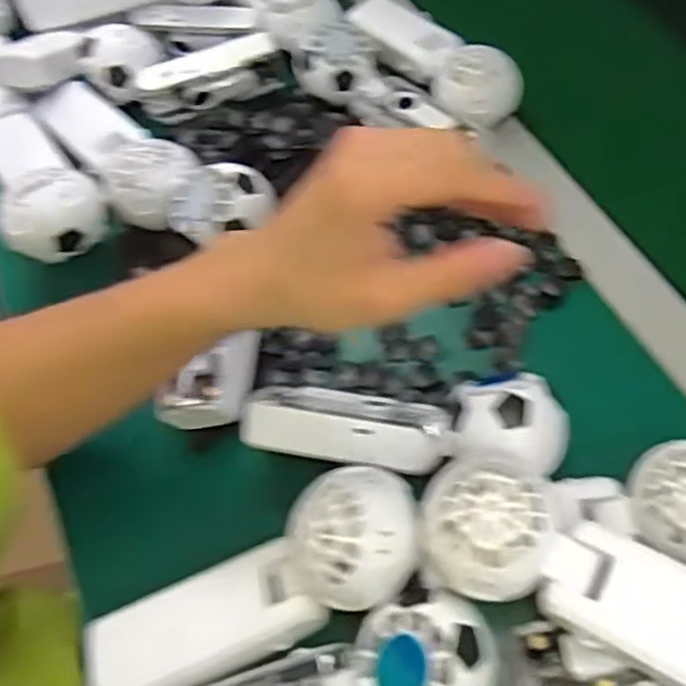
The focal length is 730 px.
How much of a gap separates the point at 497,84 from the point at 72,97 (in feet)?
1.102

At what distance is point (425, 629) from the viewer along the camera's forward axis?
1.149 ft

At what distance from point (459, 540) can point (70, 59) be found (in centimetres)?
46.9

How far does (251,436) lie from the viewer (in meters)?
0.433

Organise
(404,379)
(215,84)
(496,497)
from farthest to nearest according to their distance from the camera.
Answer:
(215,84)
(404,379)
(496,497)

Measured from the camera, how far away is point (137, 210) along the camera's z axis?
20.75 inches

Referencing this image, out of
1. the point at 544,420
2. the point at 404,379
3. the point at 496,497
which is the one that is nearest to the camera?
the point at 496,497

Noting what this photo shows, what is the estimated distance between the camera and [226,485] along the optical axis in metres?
0.474

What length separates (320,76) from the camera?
54.4 centimetres

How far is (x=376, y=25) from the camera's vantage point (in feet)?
1.872

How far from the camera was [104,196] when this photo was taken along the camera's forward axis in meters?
0.527

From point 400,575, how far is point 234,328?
0.461 feet

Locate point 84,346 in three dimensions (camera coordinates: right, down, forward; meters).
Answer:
(-0.119, -0.003, 0.386)

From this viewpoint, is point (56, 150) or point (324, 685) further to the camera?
point (56, 150)

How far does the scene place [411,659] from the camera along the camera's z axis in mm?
348

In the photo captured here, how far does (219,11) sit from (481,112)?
0.247m

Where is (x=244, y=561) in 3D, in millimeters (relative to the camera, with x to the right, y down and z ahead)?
(-44, 106, 414)

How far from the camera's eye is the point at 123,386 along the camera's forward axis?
0.399 metres

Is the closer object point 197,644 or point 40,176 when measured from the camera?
point 197,644

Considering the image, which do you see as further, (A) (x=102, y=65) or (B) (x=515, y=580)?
(A) (x=102, y=65)

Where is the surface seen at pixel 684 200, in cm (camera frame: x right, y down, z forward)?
(27.4, -11.4, 53.8)

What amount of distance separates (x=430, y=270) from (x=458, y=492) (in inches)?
4.22

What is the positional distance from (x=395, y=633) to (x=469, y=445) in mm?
91
